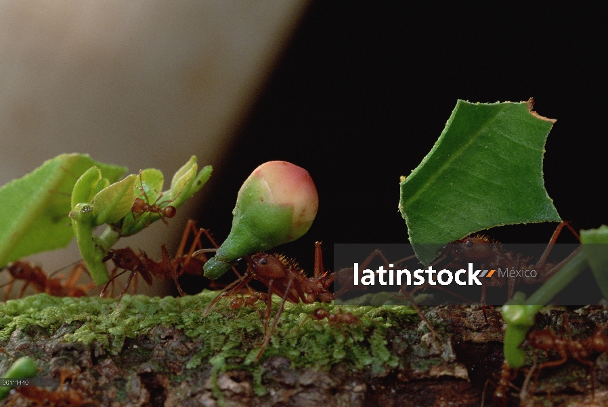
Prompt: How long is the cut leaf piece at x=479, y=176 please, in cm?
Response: I'd guess 1.3 cm.

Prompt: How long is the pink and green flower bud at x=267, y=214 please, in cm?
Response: I'd guess 1.1 cm.

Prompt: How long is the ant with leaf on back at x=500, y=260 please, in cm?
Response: I'd guess 1.4 cm.

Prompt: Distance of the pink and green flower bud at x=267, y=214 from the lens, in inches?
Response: Approximately 2.4 in.

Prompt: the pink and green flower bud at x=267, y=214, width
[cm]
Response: Around 0.5 cm across.

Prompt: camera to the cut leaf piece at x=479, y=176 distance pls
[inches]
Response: It's 2.5 in away.

